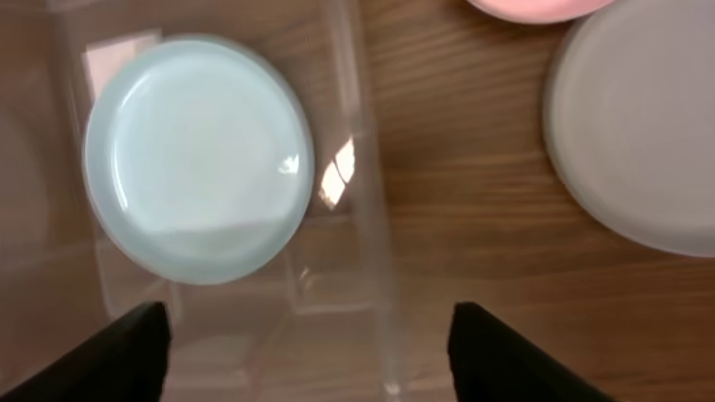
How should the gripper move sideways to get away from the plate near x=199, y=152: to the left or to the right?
right
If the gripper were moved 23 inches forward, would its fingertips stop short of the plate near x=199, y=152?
No
